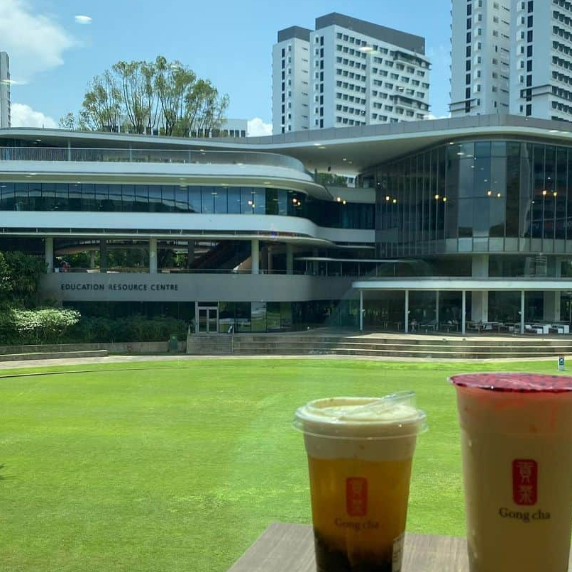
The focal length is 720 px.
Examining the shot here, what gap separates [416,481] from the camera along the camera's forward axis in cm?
197

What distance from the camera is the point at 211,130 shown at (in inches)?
561

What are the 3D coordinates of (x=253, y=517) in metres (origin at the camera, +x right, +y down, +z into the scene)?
(-0.12, 0.82, 2.53)

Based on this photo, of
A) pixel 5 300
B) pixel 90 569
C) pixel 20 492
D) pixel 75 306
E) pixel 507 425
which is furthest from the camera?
pixel 75 306

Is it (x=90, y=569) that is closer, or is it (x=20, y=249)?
(x=90, y=569)

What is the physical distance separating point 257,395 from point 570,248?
41.2 feet

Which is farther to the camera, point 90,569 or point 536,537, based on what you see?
point 90,569

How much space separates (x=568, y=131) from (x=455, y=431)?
1404 cm

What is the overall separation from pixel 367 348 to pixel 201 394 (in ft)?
11.0

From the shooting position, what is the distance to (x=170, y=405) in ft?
14.8

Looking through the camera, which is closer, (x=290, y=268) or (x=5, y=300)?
(x=5, y=300)

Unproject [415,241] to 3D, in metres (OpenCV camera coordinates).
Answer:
(3.08, -1.05, 17.02)

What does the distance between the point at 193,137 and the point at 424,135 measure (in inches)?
190

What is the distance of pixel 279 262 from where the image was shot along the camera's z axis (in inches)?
660

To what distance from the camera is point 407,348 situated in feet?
25.1

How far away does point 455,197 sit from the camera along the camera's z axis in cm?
1533

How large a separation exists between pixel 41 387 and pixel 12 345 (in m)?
5.76

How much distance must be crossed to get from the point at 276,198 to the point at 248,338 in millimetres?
3833

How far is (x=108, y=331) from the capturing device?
1287 centimetres

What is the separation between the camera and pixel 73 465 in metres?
3.40

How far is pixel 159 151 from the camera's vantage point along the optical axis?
14.3m

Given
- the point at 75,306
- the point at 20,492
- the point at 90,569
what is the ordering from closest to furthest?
the point at 90,569
the point at 20,492
the point at 75,306

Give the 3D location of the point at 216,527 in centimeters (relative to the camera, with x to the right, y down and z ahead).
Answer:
(-25, 86, 254)
